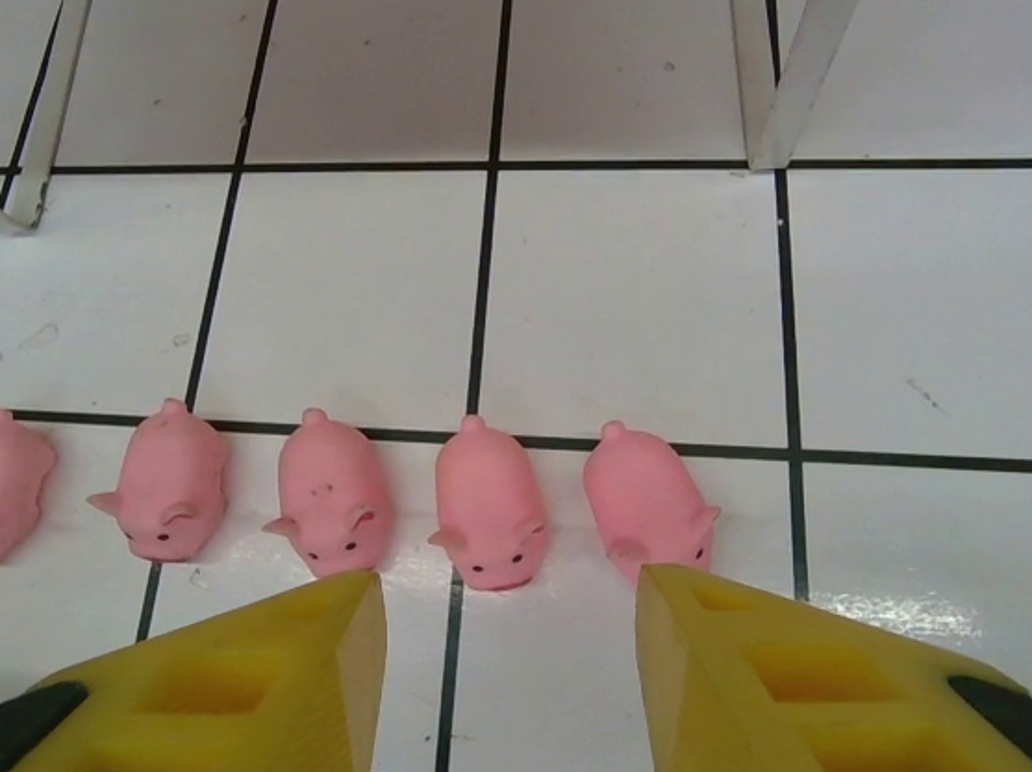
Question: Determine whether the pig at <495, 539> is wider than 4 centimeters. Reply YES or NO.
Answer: NO.

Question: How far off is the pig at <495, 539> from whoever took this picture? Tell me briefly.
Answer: It's about 20.0 centimeters away.

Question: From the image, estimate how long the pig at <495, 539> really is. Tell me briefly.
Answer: Around 4.4 centimeters, longest side.

